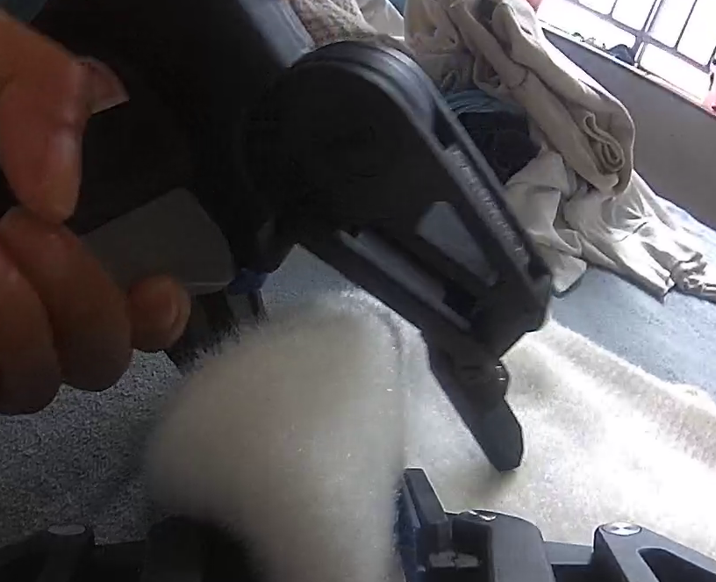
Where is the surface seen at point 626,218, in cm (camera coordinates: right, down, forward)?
(24.1, -6.8, 55.6)

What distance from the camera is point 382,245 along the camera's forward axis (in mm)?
177

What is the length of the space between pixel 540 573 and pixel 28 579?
70 mm

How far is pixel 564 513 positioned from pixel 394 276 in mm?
117

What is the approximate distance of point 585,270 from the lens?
448mm

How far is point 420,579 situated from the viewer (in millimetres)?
95

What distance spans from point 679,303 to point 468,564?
45.6cm

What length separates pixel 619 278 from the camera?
0.472 m

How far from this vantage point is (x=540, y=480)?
0.238 meters

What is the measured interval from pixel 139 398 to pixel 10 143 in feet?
0.376

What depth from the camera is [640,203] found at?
1.889 feet

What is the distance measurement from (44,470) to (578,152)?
0.479m

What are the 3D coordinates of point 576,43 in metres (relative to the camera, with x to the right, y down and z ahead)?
(0.546, -0.624, 1.499)

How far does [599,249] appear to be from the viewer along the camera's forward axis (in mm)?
473

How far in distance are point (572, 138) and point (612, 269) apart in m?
0.123

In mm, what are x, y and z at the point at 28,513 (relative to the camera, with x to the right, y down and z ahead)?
(-92, 61, 159)

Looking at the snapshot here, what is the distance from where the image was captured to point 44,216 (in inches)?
4.86

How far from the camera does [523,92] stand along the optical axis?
1.741 feet
